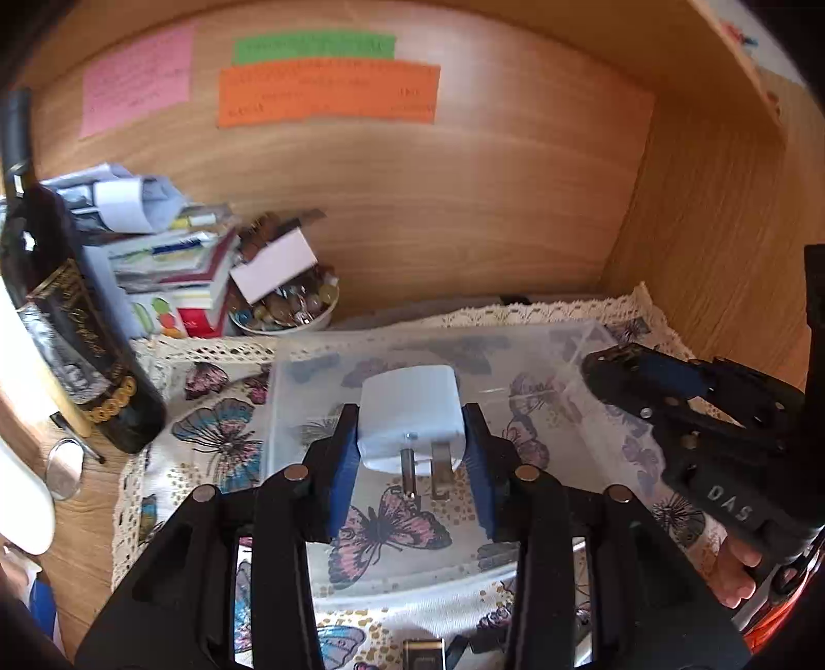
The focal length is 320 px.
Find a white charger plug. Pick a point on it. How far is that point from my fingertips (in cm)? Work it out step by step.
Where the fingertips would meet: at (412, 415), depth ≈ 13.1 cm
White charger plug: at (411, 422), depth ≈ 9.9 cm
Ahead = object depth - fingertip depth = 9.9 - 13.1 = -3.2 cm
Right of the fingertips ≈ 0.0 cm
Down from the fingertips ≈ -0.6 cm
Total distance = sqrt(ahead^2 + right^2 + down^2) = sqrt((-3.2)^2 + 0.0^2 + (-0.6)^2) = 3.3 cm
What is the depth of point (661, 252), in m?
0.321
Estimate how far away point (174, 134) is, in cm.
18.9
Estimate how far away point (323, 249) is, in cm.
31.6
